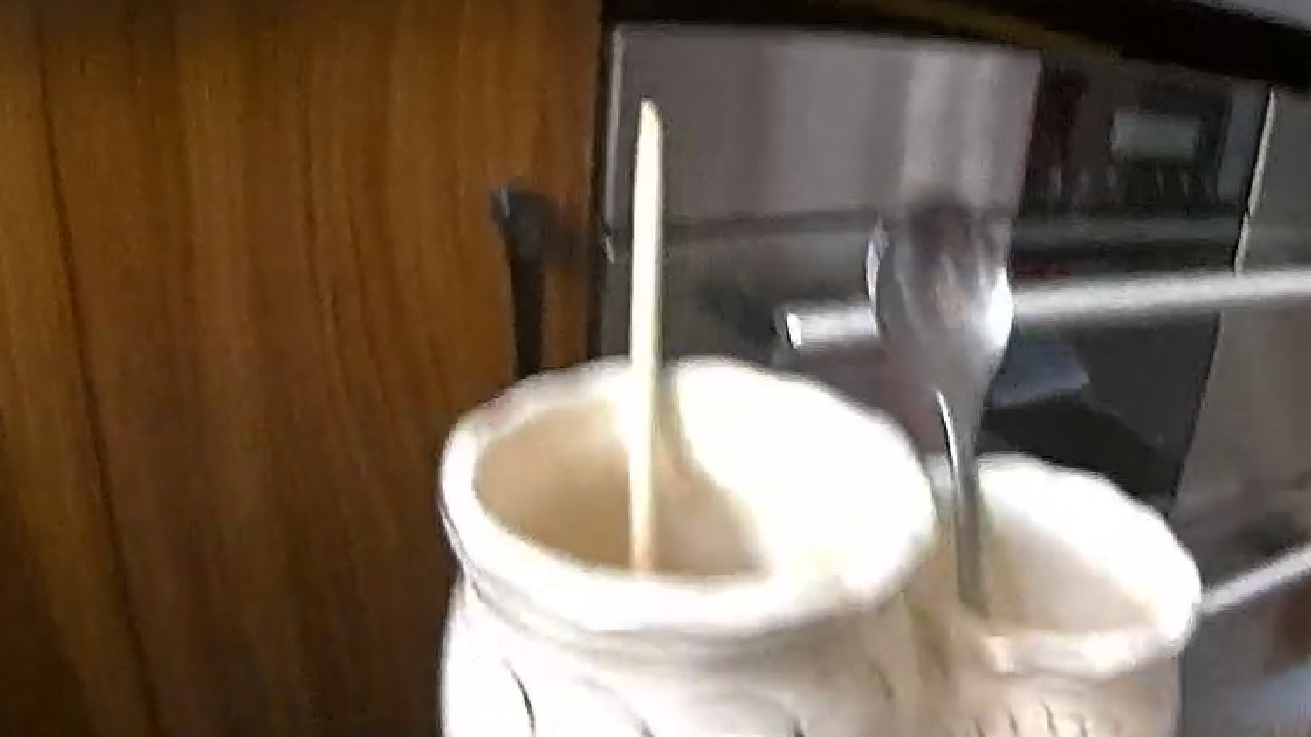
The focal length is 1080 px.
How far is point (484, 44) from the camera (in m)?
0.307
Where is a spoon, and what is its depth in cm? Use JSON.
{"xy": [941, 290], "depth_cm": 25.6}
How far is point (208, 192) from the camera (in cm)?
28.1
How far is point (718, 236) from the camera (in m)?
0.389
